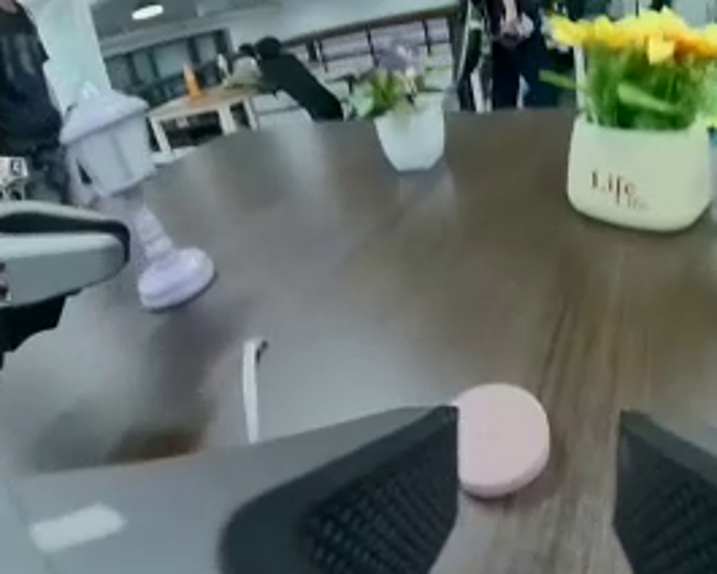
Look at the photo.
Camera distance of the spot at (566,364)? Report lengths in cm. 19.8
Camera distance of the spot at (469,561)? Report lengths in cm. 14.6
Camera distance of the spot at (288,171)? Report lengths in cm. 65.8
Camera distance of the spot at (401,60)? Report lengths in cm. 43.3
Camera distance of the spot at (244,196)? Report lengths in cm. 61.7
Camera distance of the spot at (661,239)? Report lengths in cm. 24.1
